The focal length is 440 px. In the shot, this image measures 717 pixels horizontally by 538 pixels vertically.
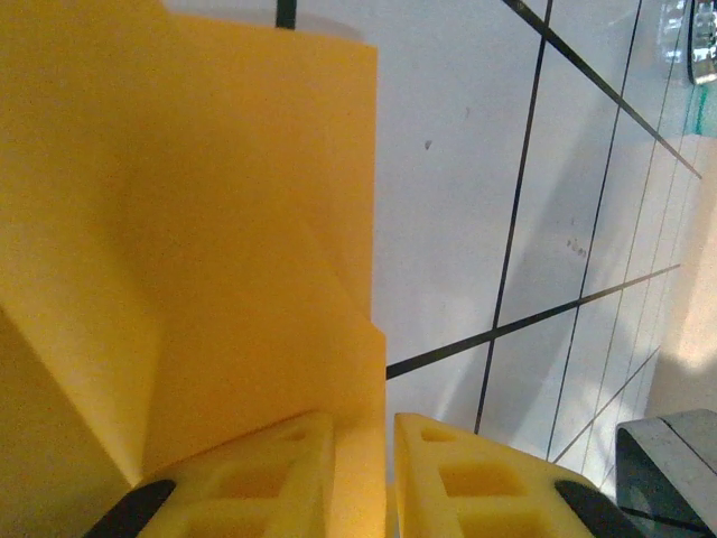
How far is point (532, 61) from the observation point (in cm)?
13.6

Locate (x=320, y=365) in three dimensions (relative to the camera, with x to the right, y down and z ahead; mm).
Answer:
(-7, 18, 86)

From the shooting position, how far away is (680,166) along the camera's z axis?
0.380 meters

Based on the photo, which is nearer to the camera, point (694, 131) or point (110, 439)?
point (110, 439)

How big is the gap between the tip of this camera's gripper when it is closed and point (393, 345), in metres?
0.026

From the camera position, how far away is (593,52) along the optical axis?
17.3cm

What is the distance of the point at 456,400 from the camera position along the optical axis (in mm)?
146

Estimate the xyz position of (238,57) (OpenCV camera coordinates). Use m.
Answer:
(-0.017, -0.031, 0.063)

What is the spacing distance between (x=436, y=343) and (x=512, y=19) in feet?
0.308

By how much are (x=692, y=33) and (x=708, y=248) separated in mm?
368

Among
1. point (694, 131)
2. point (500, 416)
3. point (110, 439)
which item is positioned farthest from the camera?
point (694, 131)

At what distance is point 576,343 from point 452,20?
197 millimetres

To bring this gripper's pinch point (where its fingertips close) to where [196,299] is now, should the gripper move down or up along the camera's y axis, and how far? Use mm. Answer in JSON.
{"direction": "up", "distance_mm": 30}

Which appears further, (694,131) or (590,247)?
(694,131)

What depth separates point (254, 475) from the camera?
71 mm

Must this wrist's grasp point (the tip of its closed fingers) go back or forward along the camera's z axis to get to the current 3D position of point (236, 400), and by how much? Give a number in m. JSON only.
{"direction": "back", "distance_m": 0.020}

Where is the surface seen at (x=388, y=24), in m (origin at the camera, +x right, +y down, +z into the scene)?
(0.006, -0.049, 0.088)

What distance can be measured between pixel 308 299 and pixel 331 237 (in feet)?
0.040

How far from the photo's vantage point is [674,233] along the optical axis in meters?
0.433

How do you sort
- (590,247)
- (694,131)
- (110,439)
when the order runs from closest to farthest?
1. (110,439)
2. (590,247)
3. (694,131)

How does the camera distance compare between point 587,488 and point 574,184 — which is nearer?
point 587,488

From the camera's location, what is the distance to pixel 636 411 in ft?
1.621

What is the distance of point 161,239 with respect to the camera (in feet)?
0.198

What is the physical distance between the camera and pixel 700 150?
0.447m

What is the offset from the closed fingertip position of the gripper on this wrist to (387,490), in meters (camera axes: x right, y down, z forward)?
(0.007, 0.023, 0.022)
